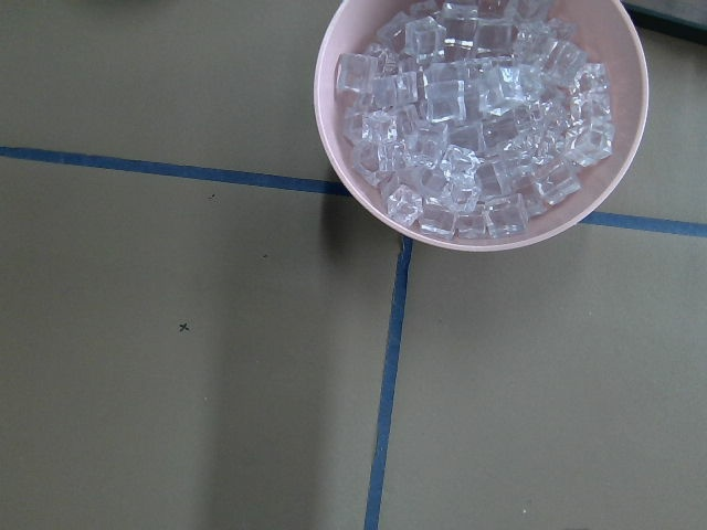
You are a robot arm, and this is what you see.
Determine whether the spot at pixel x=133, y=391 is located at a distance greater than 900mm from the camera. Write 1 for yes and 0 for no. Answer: 0
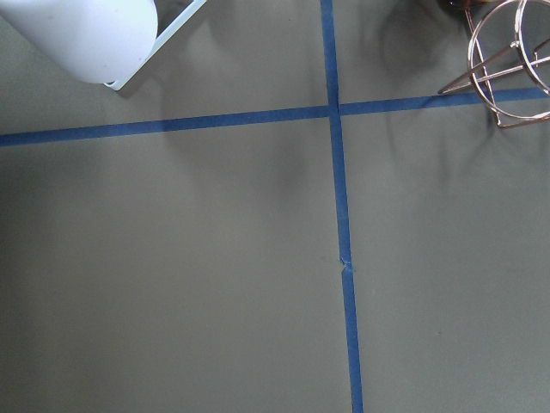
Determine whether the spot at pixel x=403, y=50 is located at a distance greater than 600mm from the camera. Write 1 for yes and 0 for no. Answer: 0
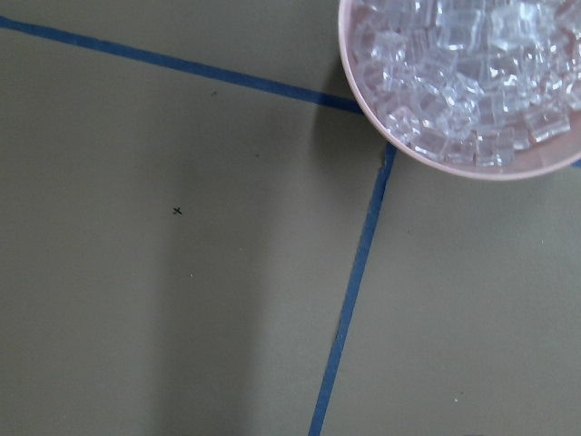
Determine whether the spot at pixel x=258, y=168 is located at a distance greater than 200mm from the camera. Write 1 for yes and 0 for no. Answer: 1
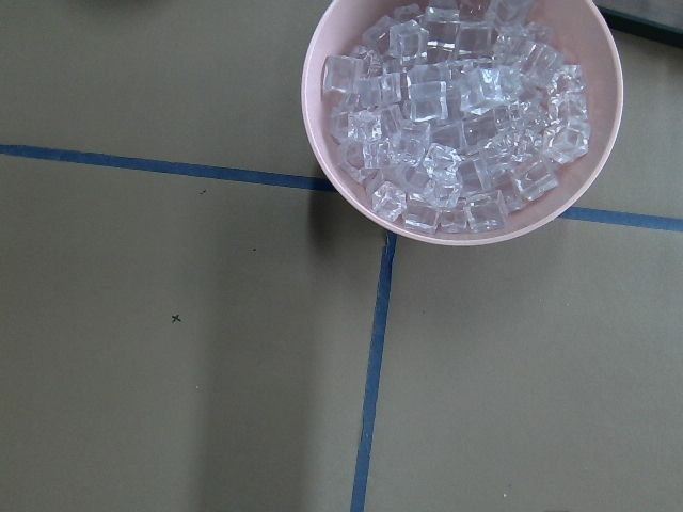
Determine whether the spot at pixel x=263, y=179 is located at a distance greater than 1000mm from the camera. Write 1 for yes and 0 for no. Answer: 0
